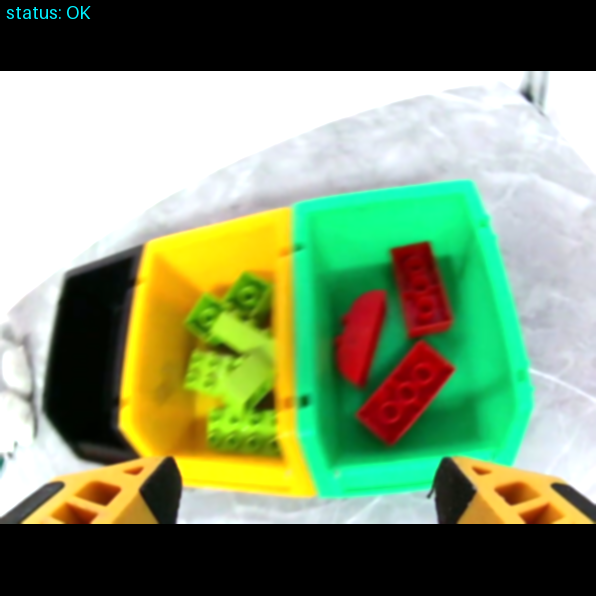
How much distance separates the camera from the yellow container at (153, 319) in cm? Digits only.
23.5
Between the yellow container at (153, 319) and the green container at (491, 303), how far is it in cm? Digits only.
22.2
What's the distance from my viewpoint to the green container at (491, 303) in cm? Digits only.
16.9
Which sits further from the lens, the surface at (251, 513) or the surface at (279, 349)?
surface at (251, 513)
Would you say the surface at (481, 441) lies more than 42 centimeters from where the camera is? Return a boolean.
False
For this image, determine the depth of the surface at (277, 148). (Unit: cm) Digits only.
36.2
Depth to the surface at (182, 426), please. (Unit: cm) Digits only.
24.2
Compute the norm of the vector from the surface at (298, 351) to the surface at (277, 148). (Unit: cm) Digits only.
27.1
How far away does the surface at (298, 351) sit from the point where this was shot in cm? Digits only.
17.7
